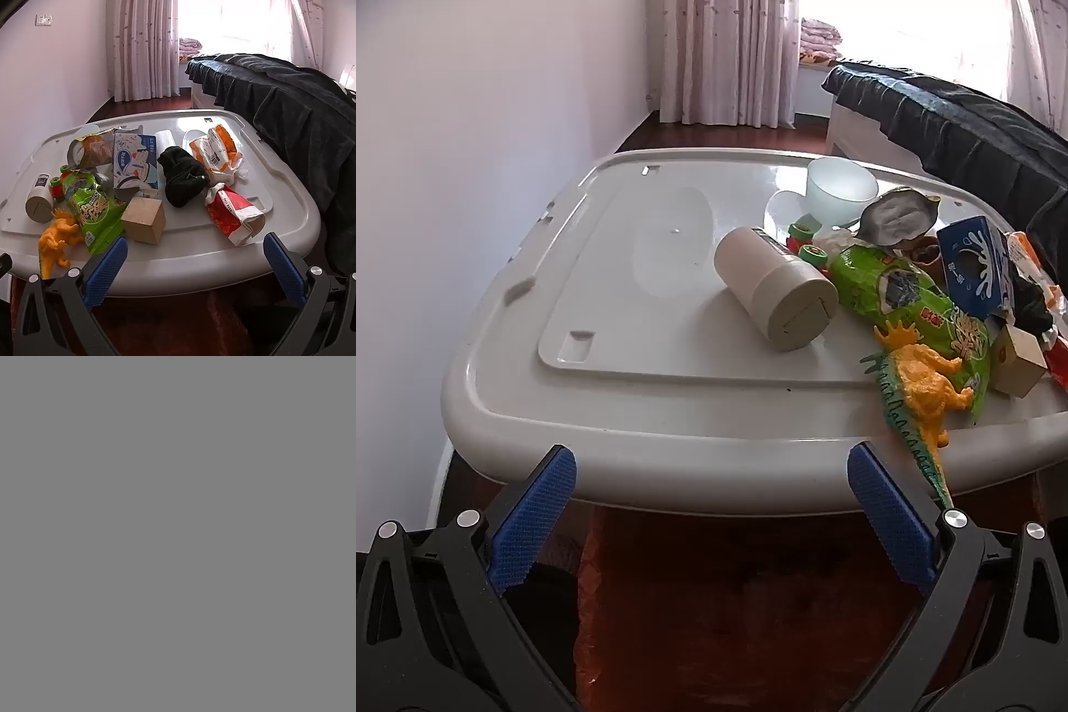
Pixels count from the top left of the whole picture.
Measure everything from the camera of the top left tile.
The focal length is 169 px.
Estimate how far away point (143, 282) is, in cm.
14.2
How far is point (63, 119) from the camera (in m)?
0.787
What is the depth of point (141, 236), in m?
0.165
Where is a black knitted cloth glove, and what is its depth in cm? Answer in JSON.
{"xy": [183, 178], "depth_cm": 19.3}
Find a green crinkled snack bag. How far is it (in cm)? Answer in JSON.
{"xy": [95, 211], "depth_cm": 16.1}
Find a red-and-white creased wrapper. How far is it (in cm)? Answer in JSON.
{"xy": [232, 213], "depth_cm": 16.1}
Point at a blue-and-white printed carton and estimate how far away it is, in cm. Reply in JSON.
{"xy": [135, 161], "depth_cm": 18.4}
